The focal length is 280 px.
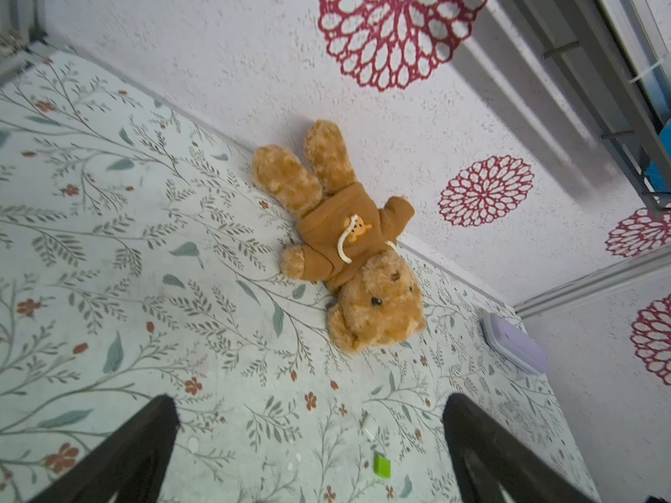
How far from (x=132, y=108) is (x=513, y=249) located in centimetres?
79.8

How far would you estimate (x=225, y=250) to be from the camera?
34.0cm

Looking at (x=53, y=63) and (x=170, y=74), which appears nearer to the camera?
(x=53, y=63)

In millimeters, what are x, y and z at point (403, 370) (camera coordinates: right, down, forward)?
(98, 165, 425)

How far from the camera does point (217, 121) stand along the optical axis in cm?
44.2

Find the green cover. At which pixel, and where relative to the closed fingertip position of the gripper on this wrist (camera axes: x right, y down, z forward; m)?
(382, 464), offset (0.058, 0.177, 0.230)

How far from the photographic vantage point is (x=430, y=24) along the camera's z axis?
37.9cm

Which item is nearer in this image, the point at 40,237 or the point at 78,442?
the point at 78,442

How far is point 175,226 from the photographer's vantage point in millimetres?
315

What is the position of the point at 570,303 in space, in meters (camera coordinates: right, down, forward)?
(0.638, 0.132, 0.813)

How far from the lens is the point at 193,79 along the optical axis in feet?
1.31

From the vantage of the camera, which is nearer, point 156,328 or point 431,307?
point 156,328

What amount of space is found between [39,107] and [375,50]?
0.41 metres

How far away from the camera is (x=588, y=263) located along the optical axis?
75.0 cm

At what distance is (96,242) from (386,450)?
381mm

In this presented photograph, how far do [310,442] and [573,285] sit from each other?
0.85 metres

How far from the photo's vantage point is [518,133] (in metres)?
0.50

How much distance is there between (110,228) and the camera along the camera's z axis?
270mm
